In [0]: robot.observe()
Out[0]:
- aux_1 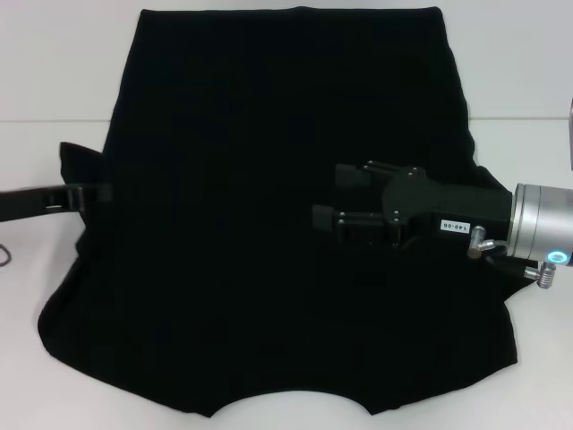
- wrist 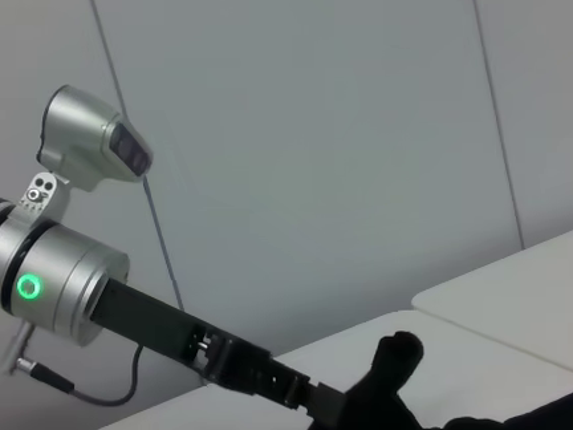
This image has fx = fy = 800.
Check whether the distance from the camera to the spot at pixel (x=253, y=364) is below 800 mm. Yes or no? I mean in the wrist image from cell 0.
yes
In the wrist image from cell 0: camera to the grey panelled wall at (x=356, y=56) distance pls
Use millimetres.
835 mm
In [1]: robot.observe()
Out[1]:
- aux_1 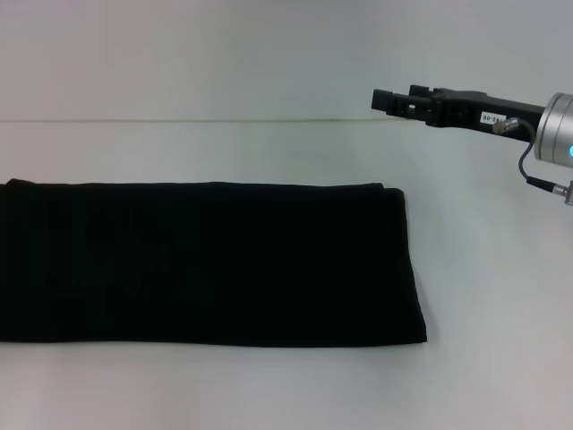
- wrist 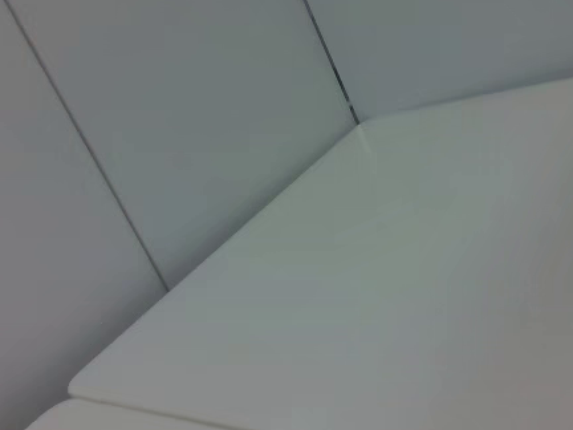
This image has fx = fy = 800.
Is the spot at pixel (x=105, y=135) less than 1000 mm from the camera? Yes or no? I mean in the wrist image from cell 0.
yes
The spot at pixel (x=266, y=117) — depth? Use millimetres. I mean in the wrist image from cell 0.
814 mm
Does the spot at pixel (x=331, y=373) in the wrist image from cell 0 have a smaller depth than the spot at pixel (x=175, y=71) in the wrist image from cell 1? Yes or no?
yes
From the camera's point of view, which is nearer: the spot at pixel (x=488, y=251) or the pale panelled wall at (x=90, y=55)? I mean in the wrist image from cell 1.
the spot at pixel (x=488, y=251)
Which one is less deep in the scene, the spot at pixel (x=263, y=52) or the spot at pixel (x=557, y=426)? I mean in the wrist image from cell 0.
the spot at pixel (x=557, y=426)
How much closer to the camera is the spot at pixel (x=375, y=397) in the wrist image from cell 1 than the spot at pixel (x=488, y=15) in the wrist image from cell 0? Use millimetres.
305 mm
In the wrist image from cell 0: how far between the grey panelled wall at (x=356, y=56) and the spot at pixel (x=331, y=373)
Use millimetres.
327 mm
